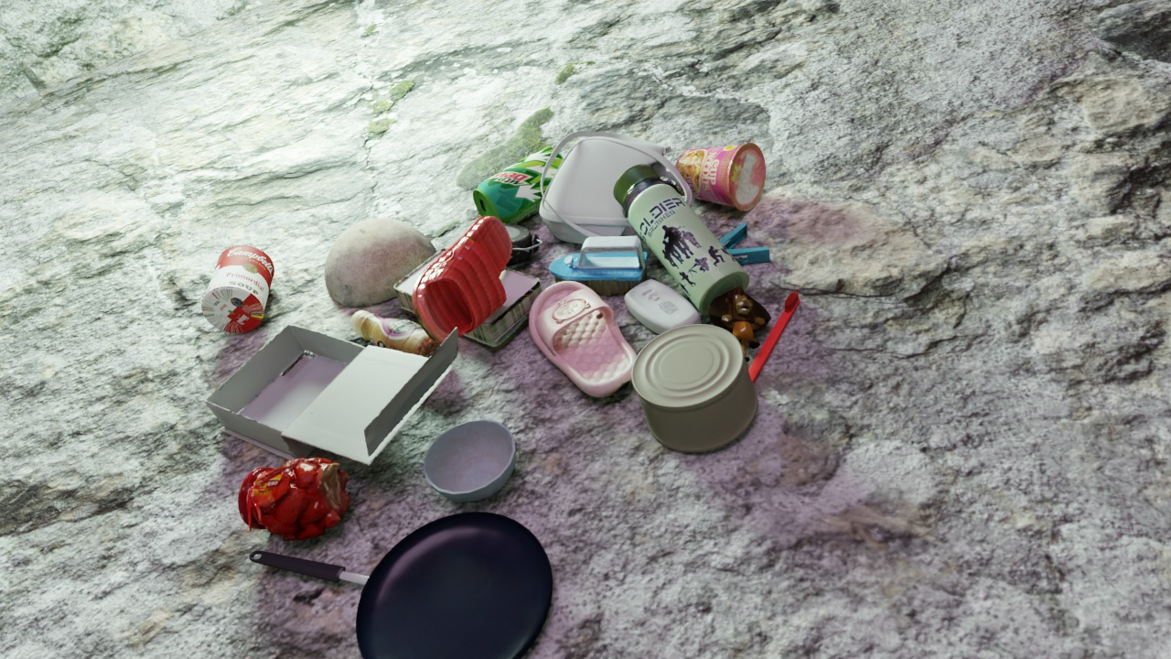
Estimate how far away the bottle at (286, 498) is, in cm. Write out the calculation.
Edge pixels: (237, 500), (350, 500)
Real size ≈ 12.5 cm
Size in the image = 350 - 237 = 113 px
Focal length ≈ 840 px
Distance = focal length × real size / size in the image = 840 × 12.5 / 113 = 92.9 cm
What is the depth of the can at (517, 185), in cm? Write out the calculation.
Edge pixels: (475, 207), (562, 159)
Real size ≈ 15.7 cm
Size in the image = √((562 - 475)² + (207 - 159)²) = 99 px
Distance = focal length × real size / size in the image = 840 × 15.7 / 99 = 133.2 cm
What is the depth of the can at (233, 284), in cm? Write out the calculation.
Edge pixels: (257, 248), (224, 331)
Real size ≈ 13.7 cm
Size in the image = √((257 - 224)² + (331 - 248)²) = 89 px
Distance = focal length × real size / size in the image = 840 × 13.7 / 89 = 129.3 cm
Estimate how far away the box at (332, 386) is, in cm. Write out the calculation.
Edge pixels: (207, 404), (457, 336)
Real size ≈ 32.0 cm
Size in the image = √((457 - 207)² + (404 - 336)²) = 259 px
Distance = focal length × real size / size in the image = 840 × 32.0 / 259 = 103.8 cm
